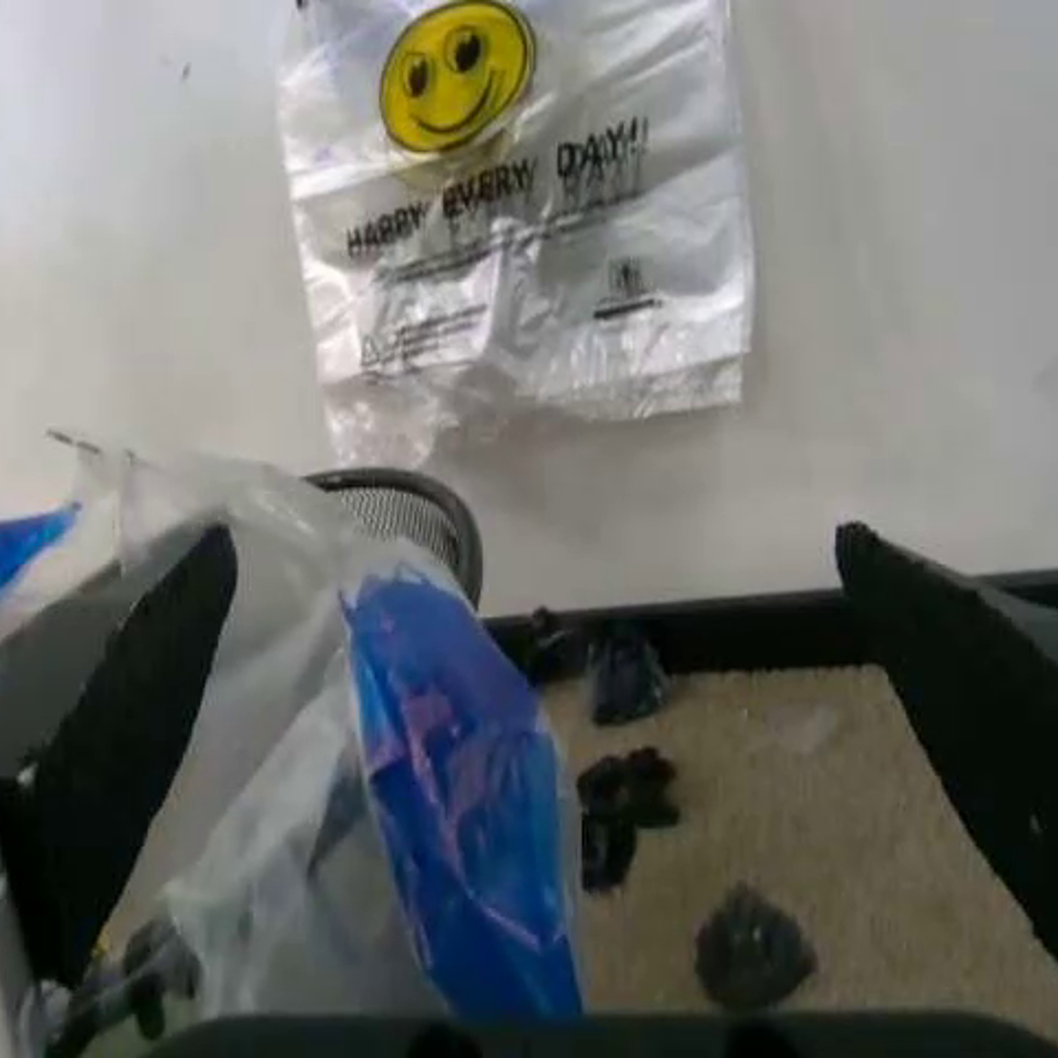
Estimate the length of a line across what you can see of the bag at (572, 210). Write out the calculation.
Physical span ≈ 31.6 cm
Endpoints: (298, 238), (743, 194)
Span in the image = √((743 - 298)² + (238 - 194)²) = 447 px
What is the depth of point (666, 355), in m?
0.445
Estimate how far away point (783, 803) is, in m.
0.483
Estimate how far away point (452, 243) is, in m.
0.480
